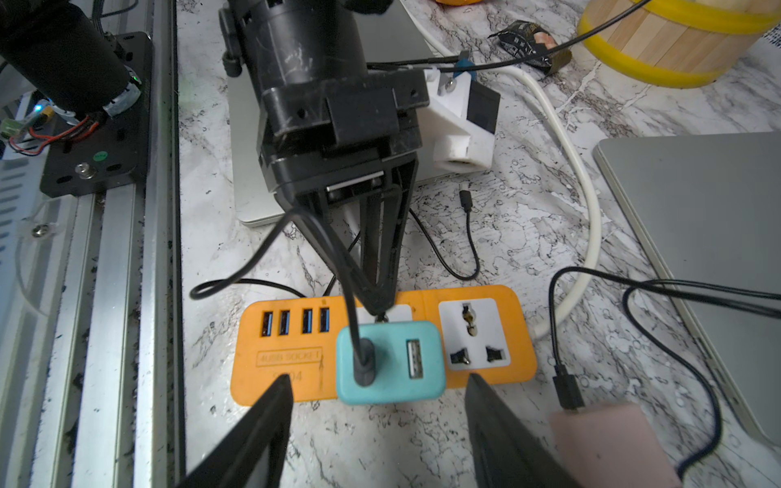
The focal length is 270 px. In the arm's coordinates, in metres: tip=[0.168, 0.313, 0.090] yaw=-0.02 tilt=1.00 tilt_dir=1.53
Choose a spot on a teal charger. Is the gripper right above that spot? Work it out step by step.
Teal charger: pixel (391, 362)
Spot straight below the gripper: (383, 394)
Gap right in the image ≈ 0.003 m
Gap up in the image ≈ 0.010 m
Image right, in the arm's axes = (cos(yaw), sin(yaw)) = (cos(-0.02), sin(-0.02)) = (1.000, -0.020)
Image up, in the arm's axes = (-sin(yaw), cos(yaw)) = (0.020, 1.000)
Move = gap right × image right + gap up × image up = 0.003 × (1.000, -0.020) + 0.010 × (0.020, 1.000) = (0.003, 0.010) m
New position = tip + move = (0.168, 0.313) + (0.003, 0.010) = (0.171, 0.323) m
Distance to move = √(0.003² + 0.010²) = 0.010 m
Lined up (within 0.02 m)? 0.010 < 0.02, so yes
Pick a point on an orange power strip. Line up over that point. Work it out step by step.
Orange power strip: pixel (245, 368)
Spot straight below the gripper: (383, 394)
Gap right in the image ≈ -0.068 m
Gap up in the image ≈ 0.013 m
Image right, in the arm's axes = (cos(yaw), sin(yaw)) = (cos(-0.02), sin(-0.02)) = (1.000, -0.020)
Image up, in the arm's axes = (-sin(yaw), cos(yaw)) = (0.020, 1.000)
Move = gap right × image right + gap up × image up = -0.068 × (1.000, -0.020) + 0.013 × (0.020, 1.000) = (-0.068, 0.014) m
New position = tip + move = (0.168, 0.313) + (-0.068, 0.014) = (0.100, 0.327) m
Distance to move = √((-0.068)² + 0.014²) = 0.069 m
Already lined up (within 0.02 m)? 0.069 ≥ 0.02, so no
